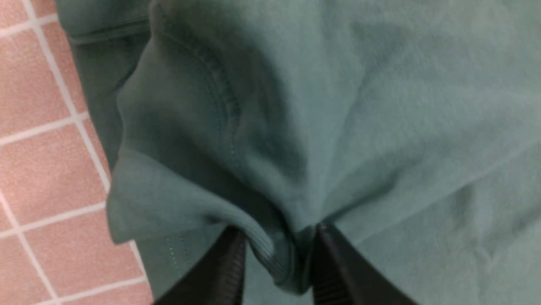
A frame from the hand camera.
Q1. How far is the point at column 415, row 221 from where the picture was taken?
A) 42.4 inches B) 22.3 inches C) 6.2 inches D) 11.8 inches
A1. C

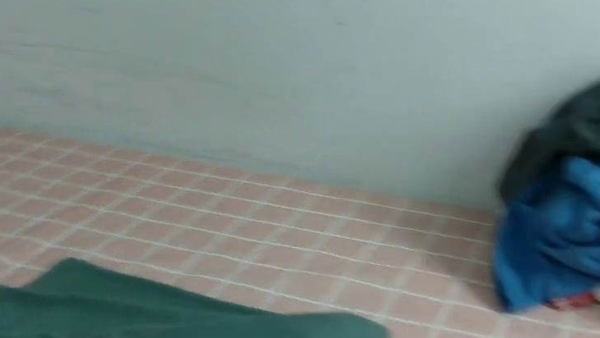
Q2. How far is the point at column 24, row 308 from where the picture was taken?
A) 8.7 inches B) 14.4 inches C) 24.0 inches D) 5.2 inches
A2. C

